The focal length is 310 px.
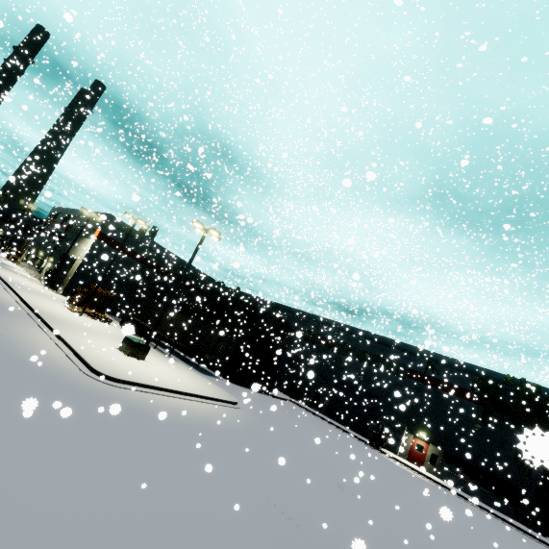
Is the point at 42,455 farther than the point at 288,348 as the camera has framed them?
No

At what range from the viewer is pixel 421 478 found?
1010 inches

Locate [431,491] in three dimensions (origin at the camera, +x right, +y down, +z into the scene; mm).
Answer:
(11270, 15682, 22108)

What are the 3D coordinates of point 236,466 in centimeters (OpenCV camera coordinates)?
(-140, 699, 1108)

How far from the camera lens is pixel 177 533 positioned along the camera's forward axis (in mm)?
6420

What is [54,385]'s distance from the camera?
10.9m

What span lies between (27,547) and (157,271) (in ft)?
134

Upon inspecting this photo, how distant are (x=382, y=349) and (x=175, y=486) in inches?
1229

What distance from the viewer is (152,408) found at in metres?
13.1

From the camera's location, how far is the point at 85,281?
36521 mm

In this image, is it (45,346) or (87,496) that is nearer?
(87,496)

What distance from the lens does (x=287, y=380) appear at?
40138 mm

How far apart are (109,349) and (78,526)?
1513 centimetres

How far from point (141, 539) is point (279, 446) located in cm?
1130

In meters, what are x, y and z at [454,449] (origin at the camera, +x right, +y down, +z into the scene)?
(16.44, 16.07, 28.16)

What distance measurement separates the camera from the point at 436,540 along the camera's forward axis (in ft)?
42.4

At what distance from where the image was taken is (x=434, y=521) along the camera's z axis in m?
15.4

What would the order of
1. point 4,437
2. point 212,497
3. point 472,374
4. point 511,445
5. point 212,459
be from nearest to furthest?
point 4,437
point 212,497
point 212,459
point 511,445
point 472,374

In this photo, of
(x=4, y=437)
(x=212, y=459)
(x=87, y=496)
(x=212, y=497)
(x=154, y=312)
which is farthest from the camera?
(x=154, y=312)

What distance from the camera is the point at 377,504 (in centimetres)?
1408

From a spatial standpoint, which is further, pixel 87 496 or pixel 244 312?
pixel 244 312

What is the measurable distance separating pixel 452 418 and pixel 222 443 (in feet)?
85.5

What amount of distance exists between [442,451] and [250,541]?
2857cm
